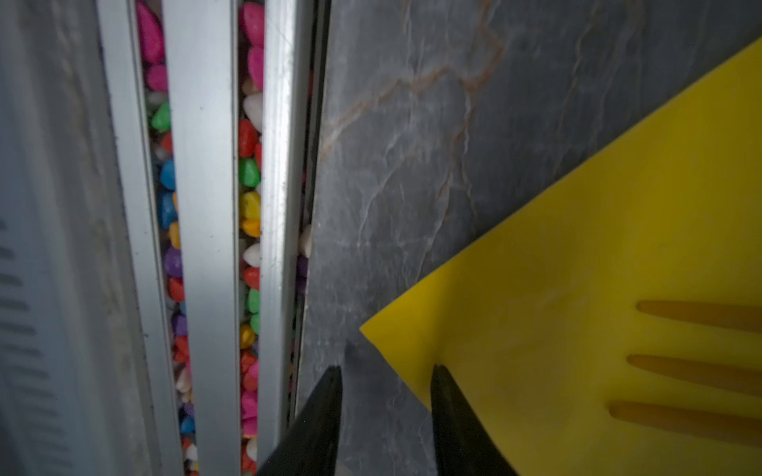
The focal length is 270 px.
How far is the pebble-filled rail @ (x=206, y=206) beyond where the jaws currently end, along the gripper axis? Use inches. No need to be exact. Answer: 1 in.
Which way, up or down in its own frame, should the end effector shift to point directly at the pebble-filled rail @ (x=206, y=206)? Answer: Up.
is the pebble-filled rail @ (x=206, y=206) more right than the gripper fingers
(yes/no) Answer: No.
